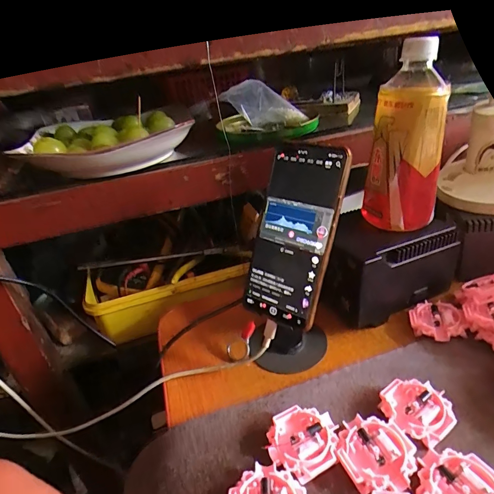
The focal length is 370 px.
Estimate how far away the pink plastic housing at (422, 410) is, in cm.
29.7
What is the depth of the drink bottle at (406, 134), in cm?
37.7
